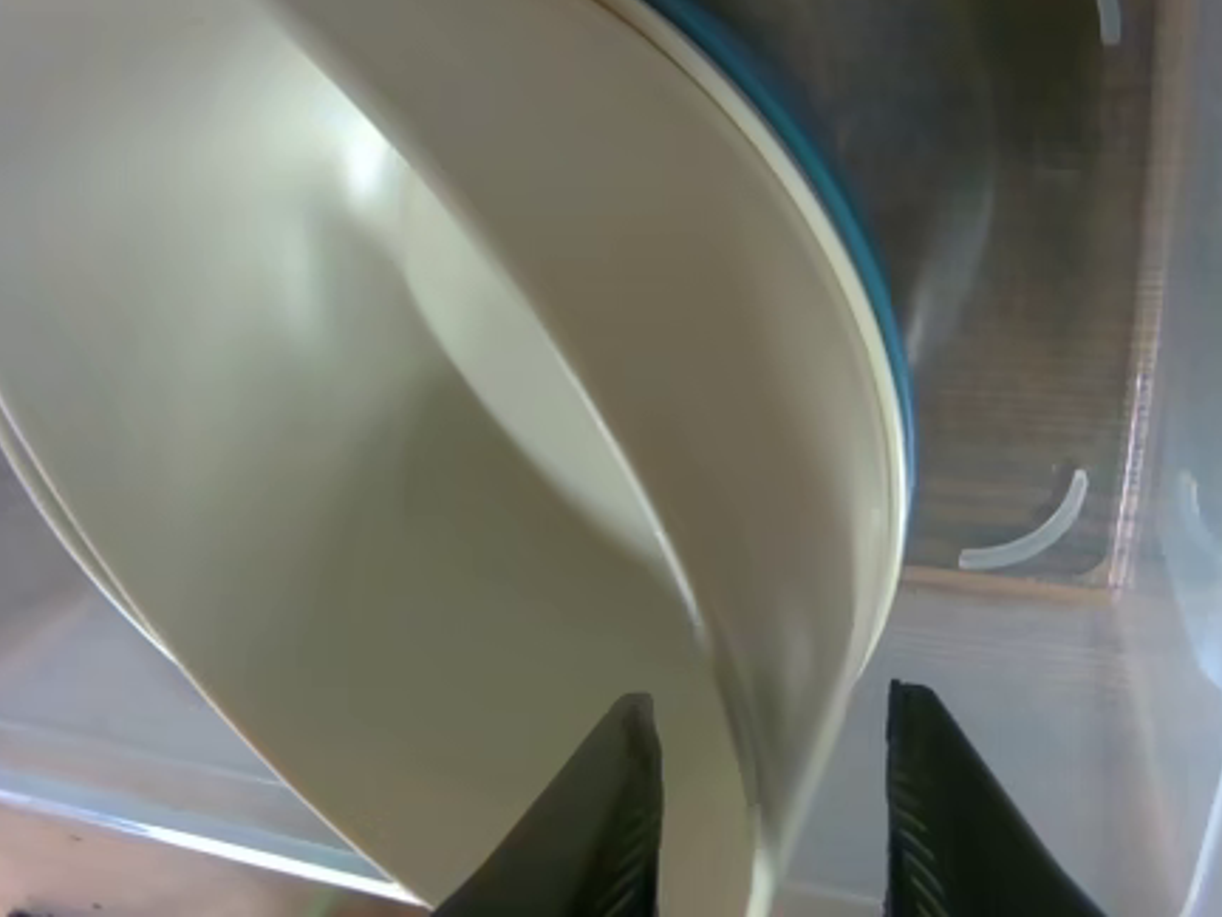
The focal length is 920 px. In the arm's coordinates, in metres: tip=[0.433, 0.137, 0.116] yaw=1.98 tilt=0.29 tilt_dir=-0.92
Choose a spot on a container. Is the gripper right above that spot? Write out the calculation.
Container: pixel (1135, 193)
Where the gripper would land: (907, 304)
Gap right in the picture ≈ 0.041 m
Gap up in the picture ≈ 0.028 m
Picture right, in the arm's axes = (cos(yaw), sin(yaw)) = (cos(1.98), sin(1.98)) = (-0.398, 0.917)
Picture up, in the arm's axes = (-sin(yaw), cos(yaw)) = (-0.917, -0.398)
Move = gap right × picture right + gap up × picture up = 0.041 × (-0.398, 0.917) + 0.028 × (-0.917, -0.398) = (-0.042, 0.026) m
Target = tip + move = (0.433, 0.137) + (-0.042, 0.026) = (0.391, 0.163) m
Length of the move = √((-0.042)² + 0.026²) = 0.049 m
Lined up (within 0.02 m)? 0.049 ≥ 0.02, so no
